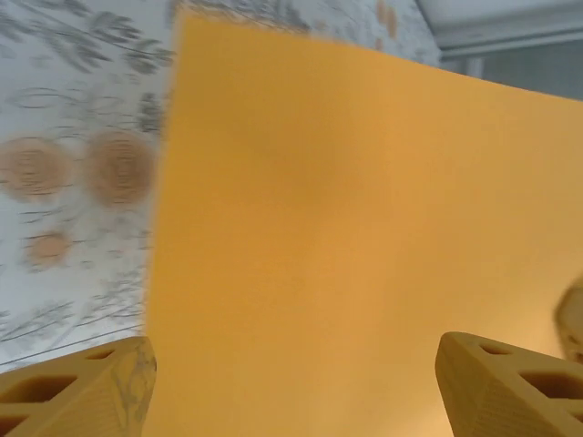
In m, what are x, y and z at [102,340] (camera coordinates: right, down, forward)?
(-0.103, 0.068, 0.198)

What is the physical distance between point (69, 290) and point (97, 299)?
0.017 m

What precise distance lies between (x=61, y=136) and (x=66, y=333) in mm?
99

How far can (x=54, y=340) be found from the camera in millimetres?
177

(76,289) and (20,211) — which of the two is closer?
(20,211)

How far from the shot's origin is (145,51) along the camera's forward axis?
0.198 metres

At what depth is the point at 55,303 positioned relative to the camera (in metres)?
0.175

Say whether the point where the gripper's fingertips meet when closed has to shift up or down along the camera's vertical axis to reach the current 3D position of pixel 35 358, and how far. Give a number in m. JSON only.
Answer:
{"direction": "down", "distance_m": 0.033}

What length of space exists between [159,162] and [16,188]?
0.074 metres

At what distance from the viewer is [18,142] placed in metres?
0.155

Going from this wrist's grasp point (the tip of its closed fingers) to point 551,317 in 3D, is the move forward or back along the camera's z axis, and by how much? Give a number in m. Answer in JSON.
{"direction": "forward", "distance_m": 0.074}

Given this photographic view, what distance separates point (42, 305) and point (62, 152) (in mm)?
74

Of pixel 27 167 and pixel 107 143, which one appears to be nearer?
pixel 27 167

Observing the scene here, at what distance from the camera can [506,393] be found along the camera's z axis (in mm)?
65

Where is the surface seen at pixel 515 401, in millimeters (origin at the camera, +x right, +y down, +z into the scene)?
(40, 32, 63)

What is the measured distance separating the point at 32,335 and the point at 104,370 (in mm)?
130

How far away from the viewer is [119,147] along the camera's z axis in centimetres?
19.3

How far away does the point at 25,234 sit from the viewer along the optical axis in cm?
16.2

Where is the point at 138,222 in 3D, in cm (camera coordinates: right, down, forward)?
(-8.7, 0.2, 20.8)

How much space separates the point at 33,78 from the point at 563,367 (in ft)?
0.686

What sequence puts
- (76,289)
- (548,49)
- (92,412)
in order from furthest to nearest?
1. (548,49)
2. (76,289)
3. (92,412)

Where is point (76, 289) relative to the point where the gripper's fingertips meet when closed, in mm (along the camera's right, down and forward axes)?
(-110, 2, 90)

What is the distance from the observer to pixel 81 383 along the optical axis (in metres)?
0.067

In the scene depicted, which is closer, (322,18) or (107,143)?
(107,143)

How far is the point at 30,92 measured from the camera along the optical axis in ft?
0.514

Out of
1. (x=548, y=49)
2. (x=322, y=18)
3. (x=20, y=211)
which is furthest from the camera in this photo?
(x=548, y=49)

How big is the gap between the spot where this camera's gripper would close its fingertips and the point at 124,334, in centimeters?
15.4
